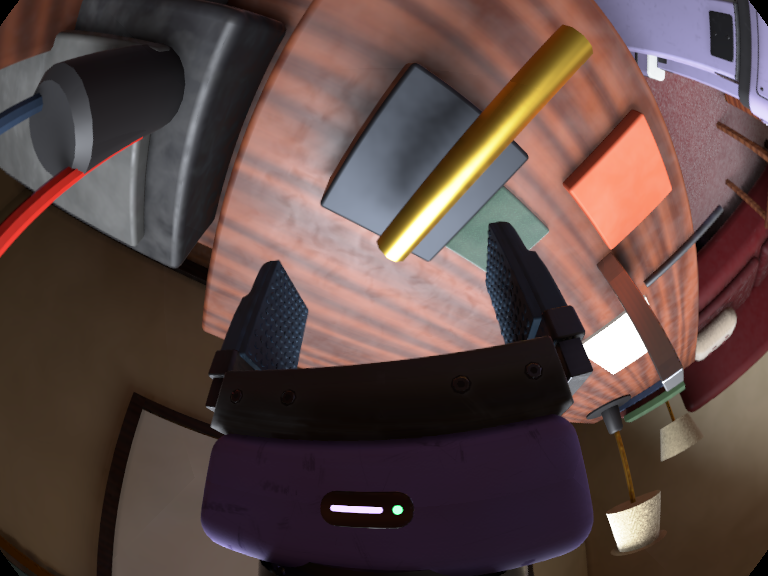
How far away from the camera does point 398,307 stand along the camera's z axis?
0.41 m

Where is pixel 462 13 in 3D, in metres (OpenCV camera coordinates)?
(0.066, -0.231, 0.148)

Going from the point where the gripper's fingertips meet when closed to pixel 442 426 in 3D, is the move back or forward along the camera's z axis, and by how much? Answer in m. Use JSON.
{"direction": "back", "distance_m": 0.077}

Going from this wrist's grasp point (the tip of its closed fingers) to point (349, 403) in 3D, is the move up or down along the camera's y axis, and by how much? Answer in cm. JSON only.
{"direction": "down", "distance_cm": 3.5}

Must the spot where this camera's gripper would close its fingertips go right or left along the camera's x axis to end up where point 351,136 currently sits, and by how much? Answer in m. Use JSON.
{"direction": "left", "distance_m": 0.032}

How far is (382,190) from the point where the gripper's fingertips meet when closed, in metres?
0.11

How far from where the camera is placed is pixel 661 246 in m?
0.31

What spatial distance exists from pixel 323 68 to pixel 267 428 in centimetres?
26.1

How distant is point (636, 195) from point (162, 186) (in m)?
0.58

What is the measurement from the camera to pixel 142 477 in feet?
1.84

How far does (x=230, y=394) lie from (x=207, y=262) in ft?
5.10

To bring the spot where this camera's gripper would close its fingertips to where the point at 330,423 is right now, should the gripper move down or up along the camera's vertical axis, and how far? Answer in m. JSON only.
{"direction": "down", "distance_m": 0.039}

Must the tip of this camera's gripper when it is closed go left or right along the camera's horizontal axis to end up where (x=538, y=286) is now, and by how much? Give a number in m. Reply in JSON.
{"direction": "right", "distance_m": 0.048}

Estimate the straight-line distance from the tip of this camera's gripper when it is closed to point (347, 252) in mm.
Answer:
214

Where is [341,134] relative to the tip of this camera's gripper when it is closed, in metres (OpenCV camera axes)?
(-0.041, -0.137, 0.104)

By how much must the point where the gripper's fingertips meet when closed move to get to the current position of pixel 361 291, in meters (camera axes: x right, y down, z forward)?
(-0.032, 0.013, 0.254)

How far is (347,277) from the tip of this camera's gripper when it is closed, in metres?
0.24

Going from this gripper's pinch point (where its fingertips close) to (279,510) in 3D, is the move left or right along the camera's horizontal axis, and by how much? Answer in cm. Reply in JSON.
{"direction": "left", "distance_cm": 2.4}

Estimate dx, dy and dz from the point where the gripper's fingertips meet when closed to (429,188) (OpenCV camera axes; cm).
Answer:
(2.7, -5.4, 3.4)

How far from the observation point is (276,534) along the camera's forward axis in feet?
0.13
